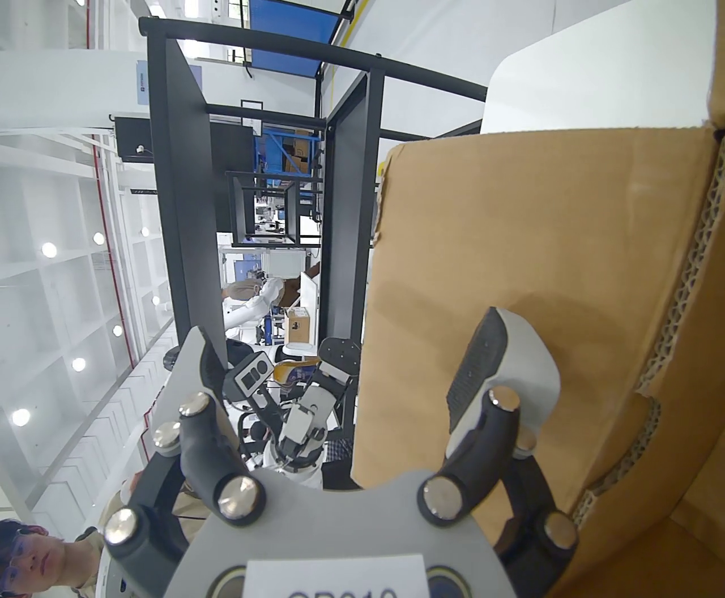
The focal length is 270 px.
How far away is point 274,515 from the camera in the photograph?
55 millimetres

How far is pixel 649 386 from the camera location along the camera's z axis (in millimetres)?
100

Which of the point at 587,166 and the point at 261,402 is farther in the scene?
the point at 261,402

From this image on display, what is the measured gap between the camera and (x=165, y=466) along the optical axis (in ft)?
0.234

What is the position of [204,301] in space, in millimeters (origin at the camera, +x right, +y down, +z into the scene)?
(-338, 7, 581)

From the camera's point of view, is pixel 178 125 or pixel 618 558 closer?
pixel 618 558

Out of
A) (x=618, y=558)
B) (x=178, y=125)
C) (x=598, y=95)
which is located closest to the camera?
(x=618, y=558)

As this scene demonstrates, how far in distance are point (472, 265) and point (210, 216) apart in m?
0.686

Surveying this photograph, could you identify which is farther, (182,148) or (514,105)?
(182,148)

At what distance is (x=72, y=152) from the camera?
341.4cm

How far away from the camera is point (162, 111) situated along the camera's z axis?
38.4 cm

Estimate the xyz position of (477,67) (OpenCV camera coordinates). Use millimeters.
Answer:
(508, -1018, 1131)

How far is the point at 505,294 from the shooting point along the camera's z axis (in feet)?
0.393

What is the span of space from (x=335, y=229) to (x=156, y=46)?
49.1cm

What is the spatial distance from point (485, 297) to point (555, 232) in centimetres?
3.8

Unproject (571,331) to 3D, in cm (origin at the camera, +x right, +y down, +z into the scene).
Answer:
(8.3, 1.3, 10.7)

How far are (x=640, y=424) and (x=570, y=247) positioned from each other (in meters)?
0.084

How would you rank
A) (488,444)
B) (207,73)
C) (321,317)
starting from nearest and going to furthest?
(488,444) → (321,317) → (207,73)

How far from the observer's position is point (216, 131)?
3047 millimetres

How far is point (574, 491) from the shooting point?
11.6 cm

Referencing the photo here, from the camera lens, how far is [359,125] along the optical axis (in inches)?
21.34

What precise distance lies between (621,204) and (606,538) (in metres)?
0.175

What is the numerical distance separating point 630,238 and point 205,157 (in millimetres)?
759
